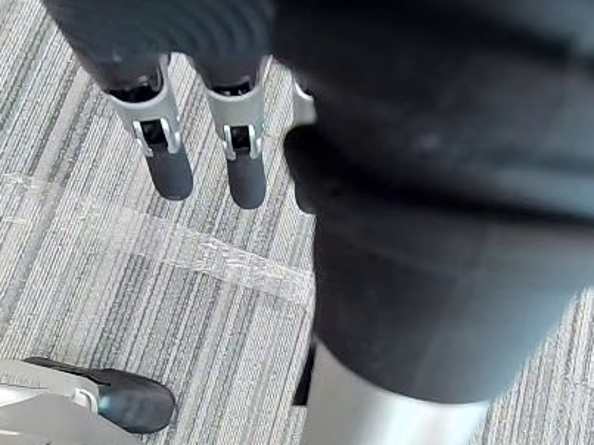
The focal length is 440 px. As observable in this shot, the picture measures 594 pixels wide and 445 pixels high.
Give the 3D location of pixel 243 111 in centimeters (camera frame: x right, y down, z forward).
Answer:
(-1.4, -3.0, 12.8)

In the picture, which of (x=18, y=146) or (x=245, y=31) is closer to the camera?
(x=245, y=31)

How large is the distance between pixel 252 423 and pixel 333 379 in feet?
1.766

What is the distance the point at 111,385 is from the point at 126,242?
180 mm

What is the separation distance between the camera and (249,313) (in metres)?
0.595

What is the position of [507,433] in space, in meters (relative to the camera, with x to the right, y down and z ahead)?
(0.335, 0.334, 0.669)

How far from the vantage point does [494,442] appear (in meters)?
0.658

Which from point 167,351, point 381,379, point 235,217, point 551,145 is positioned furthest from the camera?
point 235,217

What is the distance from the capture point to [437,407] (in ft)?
0.241

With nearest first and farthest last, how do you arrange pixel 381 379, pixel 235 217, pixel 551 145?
pixel 551 145 → pixel 381 379 → pixel 235 217

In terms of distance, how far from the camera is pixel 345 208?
0.062m

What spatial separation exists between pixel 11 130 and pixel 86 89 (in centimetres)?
10.4

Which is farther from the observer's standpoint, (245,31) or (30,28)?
(30,28)

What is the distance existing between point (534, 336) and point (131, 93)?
107mm

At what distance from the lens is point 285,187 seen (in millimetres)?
655

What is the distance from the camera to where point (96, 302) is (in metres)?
0.542

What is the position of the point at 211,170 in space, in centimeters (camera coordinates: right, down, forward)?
(-11.7, -7.0, 62.9)

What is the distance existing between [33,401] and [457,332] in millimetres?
240

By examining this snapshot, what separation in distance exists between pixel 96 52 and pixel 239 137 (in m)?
0.066

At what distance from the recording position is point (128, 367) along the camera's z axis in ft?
1.752

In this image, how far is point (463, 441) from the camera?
8.4cm

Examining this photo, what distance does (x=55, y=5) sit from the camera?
2.78 inches
